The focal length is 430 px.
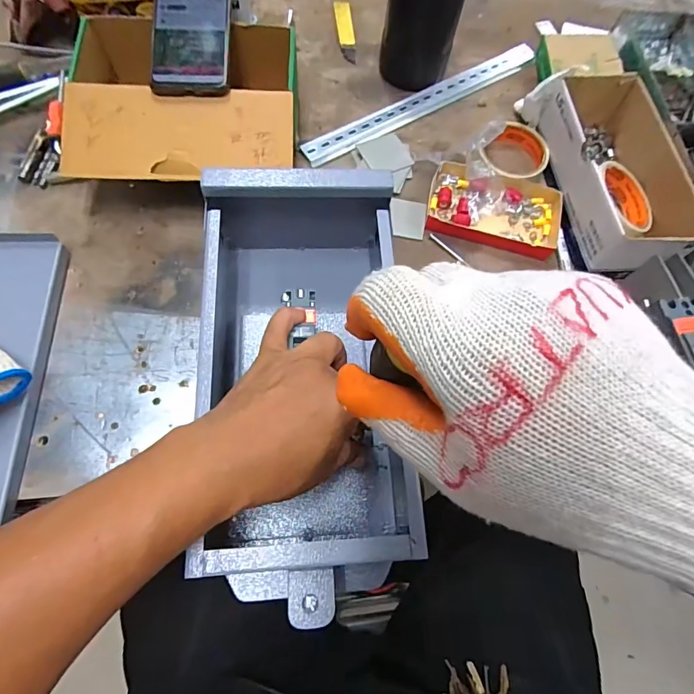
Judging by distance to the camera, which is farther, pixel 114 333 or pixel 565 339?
pixel 114 333

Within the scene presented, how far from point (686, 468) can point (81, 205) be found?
565mm

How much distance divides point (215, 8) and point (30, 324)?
37.2 cm

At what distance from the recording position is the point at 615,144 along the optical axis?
54.1 centimetres

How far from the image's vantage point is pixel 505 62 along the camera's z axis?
0.605 m

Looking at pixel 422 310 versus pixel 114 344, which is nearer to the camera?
pixel 422 310

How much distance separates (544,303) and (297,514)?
0.701ft

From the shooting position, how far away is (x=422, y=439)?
16.9 cm

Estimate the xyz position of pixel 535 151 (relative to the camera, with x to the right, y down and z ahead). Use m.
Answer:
(0.237, -0.246, 0.541)

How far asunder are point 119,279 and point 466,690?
53.2cm

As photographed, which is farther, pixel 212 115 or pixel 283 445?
pixel 212 115

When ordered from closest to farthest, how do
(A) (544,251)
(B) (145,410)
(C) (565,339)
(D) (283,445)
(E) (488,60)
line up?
(C) (565,339) < (D) (283,445) < (B) (145,410) < (A) (544,251) < (E) (488,60)

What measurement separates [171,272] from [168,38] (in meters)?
0.238

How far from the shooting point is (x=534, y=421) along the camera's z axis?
13.4 cm

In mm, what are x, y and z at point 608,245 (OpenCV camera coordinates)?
(266, -103, 438)

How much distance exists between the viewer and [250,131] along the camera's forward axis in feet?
1.450

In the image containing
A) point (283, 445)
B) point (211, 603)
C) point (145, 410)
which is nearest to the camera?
point (283, 445)

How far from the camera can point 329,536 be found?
11.20 inches

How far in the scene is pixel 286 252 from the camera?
18.31 inches

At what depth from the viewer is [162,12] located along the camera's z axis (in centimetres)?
44.5

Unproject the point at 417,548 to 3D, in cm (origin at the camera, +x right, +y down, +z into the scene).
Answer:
(4.5, 13.0, 27.7)

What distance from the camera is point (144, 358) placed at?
16.39 inches

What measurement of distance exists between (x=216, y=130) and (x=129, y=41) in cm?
19.7
